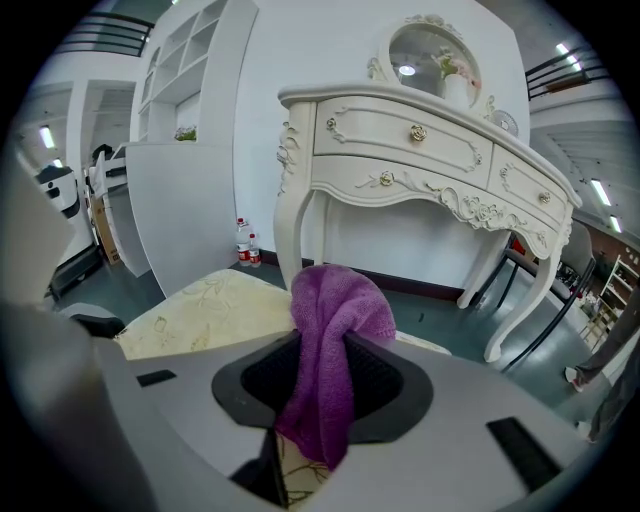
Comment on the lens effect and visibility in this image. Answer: Strong fisheye distortion with dark corners, but well lit
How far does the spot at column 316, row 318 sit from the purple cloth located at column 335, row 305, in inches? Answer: 0.7 inches.
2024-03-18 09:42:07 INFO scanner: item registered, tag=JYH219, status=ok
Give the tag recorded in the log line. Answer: The tag recorded is JYH219.
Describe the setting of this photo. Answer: It is a bright indoor room with white walls, a dark greenish floor and white furniture.
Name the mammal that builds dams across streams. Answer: The beaver builds dams across streams.
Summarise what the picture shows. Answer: A gripper holds a purple cloth above a pale patterned surface, in front of an ornate white dressing table with a mirror.
